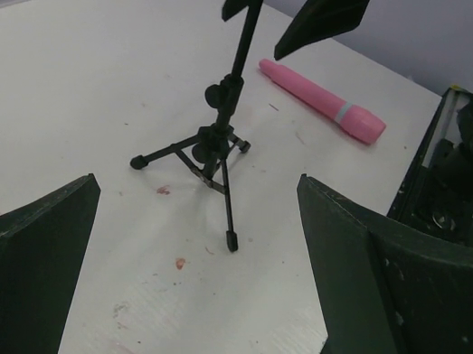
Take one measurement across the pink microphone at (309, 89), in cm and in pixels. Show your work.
True size ~ 22.9 cm
Endpoints: (264, 59), (378, 136)
Size in pixels = sqrt((378 - 264)**2 + (136 - 59)**2) = 138 px
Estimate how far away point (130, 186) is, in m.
0.423
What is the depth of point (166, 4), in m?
0.747
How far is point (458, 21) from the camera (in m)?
0.666
